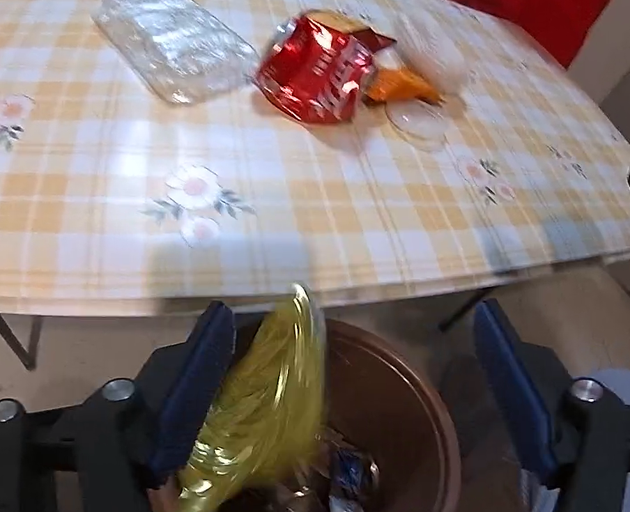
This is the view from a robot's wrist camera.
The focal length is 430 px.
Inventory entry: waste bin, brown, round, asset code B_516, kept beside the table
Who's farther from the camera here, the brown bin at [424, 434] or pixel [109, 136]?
brown bin at [424, 434]
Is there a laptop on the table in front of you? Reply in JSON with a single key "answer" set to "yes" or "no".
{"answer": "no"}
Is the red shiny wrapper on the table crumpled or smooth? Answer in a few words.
Crumpled
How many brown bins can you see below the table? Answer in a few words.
One bin
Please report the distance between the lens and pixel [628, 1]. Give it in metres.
0.730
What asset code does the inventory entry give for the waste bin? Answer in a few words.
B_516
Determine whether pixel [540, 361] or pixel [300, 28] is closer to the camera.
pixel [540, 361]
